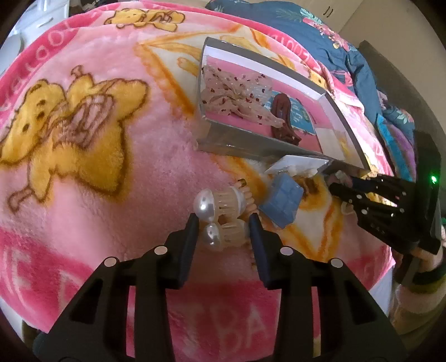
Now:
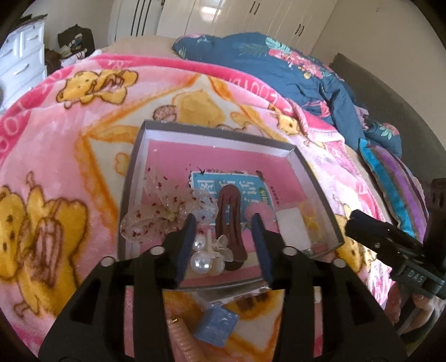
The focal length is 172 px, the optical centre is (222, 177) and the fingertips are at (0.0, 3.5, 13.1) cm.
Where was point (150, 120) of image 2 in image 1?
[212, 39]
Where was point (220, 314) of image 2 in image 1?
[289, 182]
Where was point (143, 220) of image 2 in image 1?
[217, 95]
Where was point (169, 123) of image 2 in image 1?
[227, 44]
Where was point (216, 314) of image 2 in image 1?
[285, 181]
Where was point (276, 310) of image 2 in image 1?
[325, 208]
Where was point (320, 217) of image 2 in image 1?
[349, 145]
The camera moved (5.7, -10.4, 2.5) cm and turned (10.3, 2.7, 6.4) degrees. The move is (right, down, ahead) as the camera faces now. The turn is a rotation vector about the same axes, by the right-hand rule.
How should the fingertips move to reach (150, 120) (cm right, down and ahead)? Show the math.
In image 1: (212, 39)
Lens distortion: large, but it has little effect on this depth
Without the rotation = (212, 39) rotated by (-10.3, -2.7, -6.4) degrees = (193, 85)
Disparity in x = 193 − 150 = 43 px
Pixels from centre = 193 − 222 = -29 px
Depth = (focal length × move right − pixels from centre × move ahead) ÷ disparity = (172 × 5.7 − (-29) × 2.5) ÷ 43 = (980.4 − (-72.5)) ÷ 43 = 1052.9 ÷ 43 = 24.5 cm
Right of the camera ≈ -11.3 cm
Down from the camera ≈ -8.9 cm
From the fingertips = (right, down, depth) − fingertips = (-11.3, -8.9, 24.5) − (0.0, 3.5, 13.1) = (-11.3, -12.4, 11.4) cm
Between the fingers? no
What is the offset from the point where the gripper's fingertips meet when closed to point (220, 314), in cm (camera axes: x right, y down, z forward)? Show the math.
In image 1: (289, 182)
Lens distortion: too large to triangulate
Depth by eye ≈ 12.4 cm
Right of the camera ≈ -0.2 cm
Down from the camera ≈ 12.9 cm
From the fingertips = (right, down, depth) − fingertips = (-0.2, 12.9, 12.4) − (0.0, 3.5, 13.1) = (-0.2, 9.4, -0.7) cm
Between the fingers? no
